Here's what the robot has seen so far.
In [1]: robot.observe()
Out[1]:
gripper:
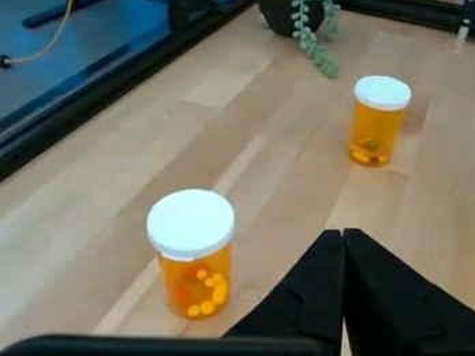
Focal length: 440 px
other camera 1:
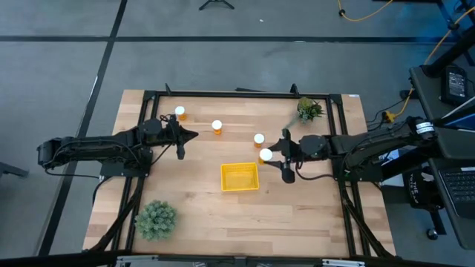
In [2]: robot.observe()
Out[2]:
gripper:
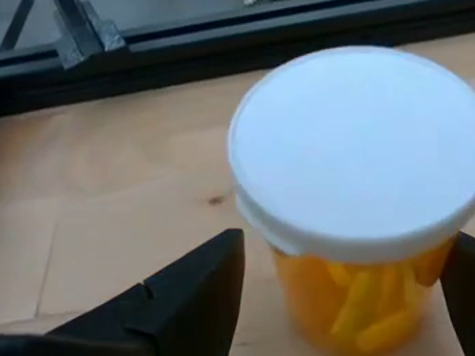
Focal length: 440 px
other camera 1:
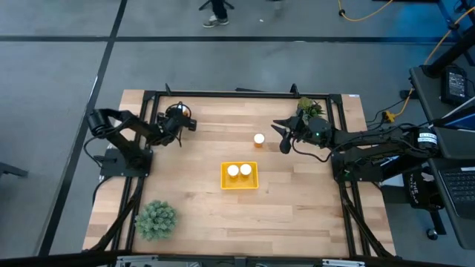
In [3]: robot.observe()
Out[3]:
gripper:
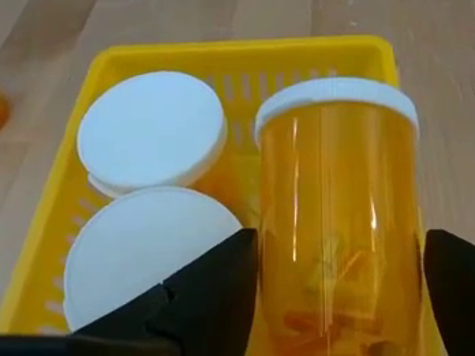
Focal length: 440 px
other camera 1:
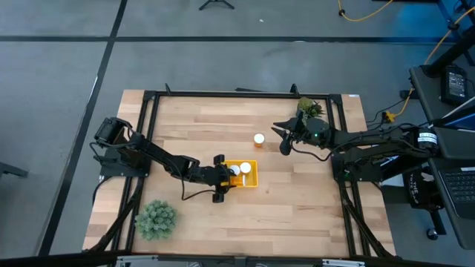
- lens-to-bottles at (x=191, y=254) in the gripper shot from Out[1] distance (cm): 23.4
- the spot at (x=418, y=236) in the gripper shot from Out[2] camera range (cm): 7.0
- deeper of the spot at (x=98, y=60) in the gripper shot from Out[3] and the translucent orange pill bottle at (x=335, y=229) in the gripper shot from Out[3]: spot at (x=98, y=60) in the gripper shot from Out[3]
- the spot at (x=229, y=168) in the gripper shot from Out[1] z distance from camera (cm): 37.7
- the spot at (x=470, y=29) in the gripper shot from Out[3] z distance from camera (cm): 23.8
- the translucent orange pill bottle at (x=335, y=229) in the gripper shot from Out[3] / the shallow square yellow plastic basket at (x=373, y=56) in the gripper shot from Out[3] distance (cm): 9.3
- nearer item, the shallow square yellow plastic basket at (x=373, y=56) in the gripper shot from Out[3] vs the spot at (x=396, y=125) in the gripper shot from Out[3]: spot at (x=396, y=125) in the gripper shot from Out[3]
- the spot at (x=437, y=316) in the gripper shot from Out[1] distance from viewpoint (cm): 6.0
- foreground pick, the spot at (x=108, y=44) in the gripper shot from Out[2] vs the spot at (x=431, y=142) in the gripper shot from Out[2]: spot at (x=431, y=142) in the gripper shot from Out[2]
